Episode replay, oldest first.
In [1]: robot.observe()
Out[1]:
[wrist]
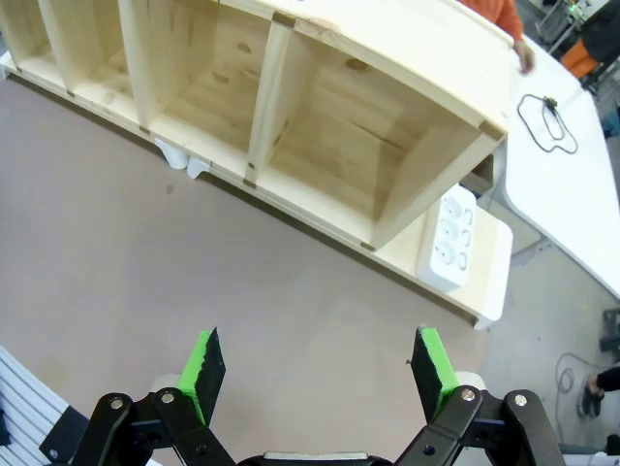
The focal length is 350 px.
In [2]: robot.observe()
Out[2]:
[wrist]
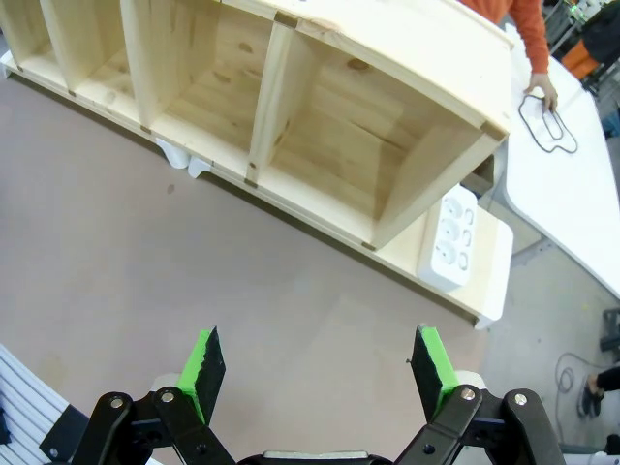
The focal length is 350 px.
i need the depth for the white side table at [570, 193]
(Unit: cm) Its depth is about 84 cm.
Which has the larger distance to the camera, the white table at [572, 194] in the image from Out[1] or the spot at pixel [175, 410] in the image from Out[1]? The white table at [572, 194] in the image from Out[1].
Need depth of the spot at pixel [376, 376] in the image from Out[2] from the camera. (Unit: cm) Its depth is about 49 cm.
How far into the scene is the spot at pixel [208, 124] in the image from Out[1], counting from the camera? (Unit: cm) Somewhere near 50 cm.
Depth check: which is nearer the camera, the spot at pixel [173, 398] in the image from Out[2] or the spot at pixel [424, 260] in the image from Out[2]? The spot at pixel [173, 398] in the image from Out[2] is the nearer one.
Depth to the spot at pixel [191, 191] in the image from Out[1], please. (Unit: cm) It's about 53 cm away.
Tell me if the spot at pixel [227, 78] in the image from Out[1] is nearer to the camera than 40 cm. No
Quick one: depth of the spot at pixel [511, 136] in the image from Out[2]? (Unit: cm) Looks like 84 cm.
